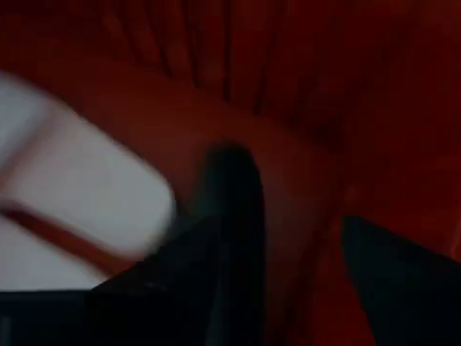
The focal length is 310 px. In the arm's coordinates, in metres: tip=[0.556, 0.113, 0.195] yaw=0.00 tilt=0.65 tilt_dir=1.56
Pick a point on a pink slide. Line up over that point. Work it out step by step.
Pink slide: pixel (31, 183)
Going straight down, the gripper lands at: (264, 254)
Gap right in the picture ≈ -0.189 m
Gap up in the picture ≈ 0.054 m
Picture right, in the arm's axes = (cos(yaw), sin(yaw)) = (cos(0.00), sin(0.00)) = (1.000, 0.000)
Picture up, in the arm's axes = (-sin(yaw), cos(yaw)) = (0.000, 1.000)
Move = gap right × picture right + gap up × picture up = -0.189 × (1.000, 0.000) + 0.054 × (0.000, 1.000) = (-0.189, 0.054) m
Target = tip + move = (0.556, 0.113) + (-0.189, 0.054) = (0.367, 0.167) m
Length of the move = √((-0.189)² + 0.054²) = 0.197 m
Lined up before the move (within 0.02 m)? 0.197 ≥ 0.02, so no
